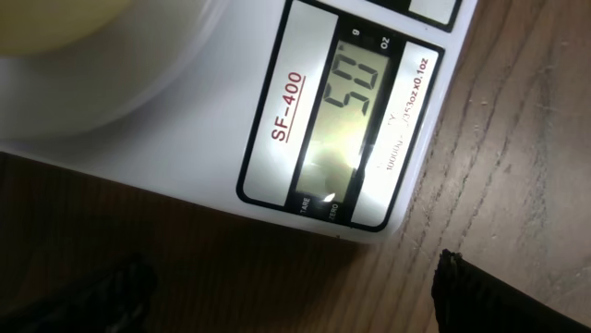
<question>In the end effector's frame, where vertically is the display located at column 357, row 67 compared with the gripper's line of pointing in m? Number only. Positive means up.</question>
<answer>0.058</answer>
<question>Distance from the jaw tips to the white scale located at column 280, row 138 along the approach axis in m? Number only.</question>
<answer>0.023</answer>
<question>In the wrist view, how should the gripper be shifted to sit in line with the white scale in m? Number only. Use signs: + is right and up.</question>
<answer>-0.005, 0.037</answer>
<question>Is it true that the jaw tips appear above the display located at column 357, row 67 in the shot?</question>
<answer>no</answer>
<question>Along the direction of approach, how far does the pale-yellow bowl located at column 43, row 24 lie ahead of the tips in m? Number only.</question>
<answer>0.011</answer>
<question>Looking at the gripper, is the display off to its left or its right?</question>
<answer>right</answer>
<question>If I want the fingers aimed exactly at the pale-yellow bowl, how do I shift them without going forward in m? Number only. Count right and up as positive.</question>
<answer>-0.062, 0.072</answer>
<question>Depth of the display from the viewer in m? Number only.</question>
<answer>0.099</answer>
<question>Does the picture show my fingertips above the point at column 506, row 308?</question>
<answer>yes</answer>
